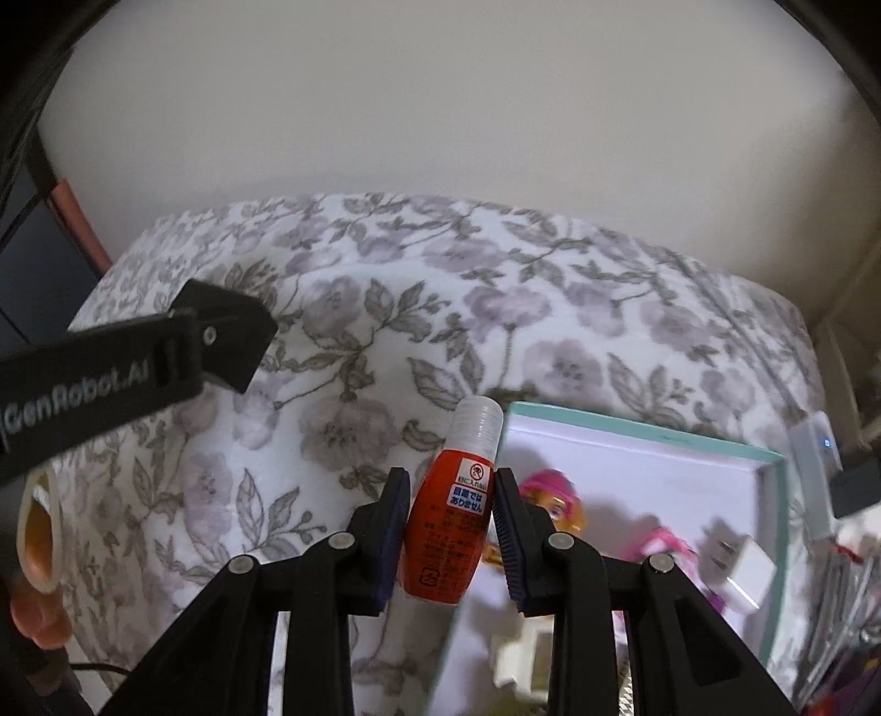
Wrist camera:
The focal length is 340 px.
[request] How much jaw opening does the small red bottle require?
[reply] Close to 25 mm.
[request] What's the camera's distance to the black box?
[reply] About 95 mm from the camera.
